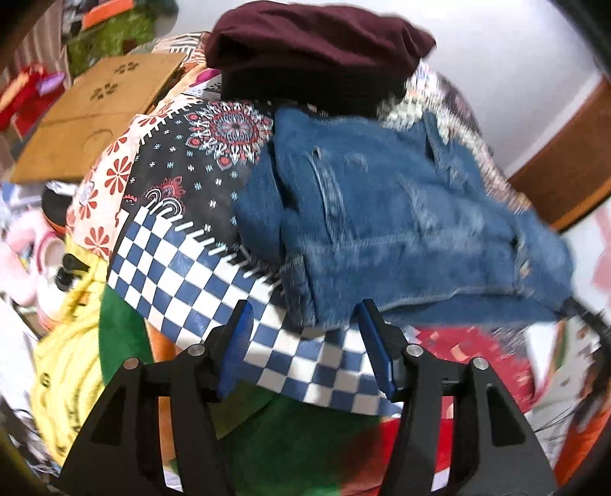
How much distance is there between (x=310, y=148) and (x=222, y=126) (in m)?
0.092

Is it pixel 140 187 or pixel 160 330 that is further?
pixel 140 187

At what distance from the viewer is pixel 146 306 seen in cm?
13.2

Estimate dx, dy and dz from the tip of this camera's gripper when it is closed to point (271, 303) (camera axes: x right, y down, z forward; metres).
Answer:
(-0.024, 0.006, 0.031)

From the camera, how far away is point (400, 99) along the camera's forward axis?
33.6 cm

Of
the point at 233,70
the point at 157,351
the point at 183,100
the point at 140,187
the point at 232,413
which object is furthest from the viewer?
the point at 183,100

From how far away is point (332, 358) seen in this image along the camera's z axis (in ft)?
0.457

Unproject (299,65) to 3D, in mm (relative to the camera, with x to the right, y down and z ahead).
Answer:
(-6, -189, 191)

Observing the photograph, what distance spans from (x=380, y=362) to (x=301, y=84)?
0.985 ft

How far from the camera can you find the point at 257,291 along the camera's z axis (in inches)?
6.46

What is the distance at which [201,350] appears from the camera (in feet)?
0.238

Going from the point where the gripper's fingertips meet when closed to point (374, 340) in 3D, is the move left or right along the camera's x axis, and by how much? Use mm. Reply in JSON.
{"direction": "right", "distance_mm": 28}

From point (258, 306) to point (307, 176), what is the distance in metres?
0.094

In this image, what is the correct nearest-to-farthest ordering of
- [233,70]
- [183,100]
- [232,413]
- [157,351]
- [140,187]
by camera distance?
[232,413], [157,351], [140,187], [233,70], [183,100]

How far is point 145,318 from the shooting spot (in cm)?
13.1

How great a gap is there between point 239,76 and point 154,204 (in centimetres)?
20.3

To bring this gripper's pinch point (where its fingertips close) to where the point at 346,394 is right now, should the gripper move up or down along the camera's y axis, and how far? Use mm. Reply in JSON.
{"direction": "down", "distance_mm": 55}

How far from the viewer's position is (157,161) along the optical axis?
163 millimetres

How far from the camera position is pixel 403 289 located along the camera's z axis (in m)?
0.133

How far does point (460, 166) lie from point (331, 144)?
0.245 metres

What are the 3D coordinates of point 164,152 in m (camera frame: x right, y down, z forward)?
(-0.124, -0.083, 0.167)

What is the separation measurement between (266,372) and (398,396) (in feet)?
0.297

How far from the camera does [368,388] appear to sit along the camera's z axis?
12.4cm

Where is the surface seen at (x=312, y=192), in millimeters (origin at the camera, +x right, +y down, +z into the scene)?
(4, -33, 139)

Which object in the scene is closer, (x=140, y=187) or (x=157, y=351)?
(x=157, y=351)

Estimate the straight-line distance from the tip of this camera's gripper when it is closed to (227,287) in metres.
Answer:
0.059

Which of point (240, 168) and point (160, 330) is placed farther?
point (240, 168)
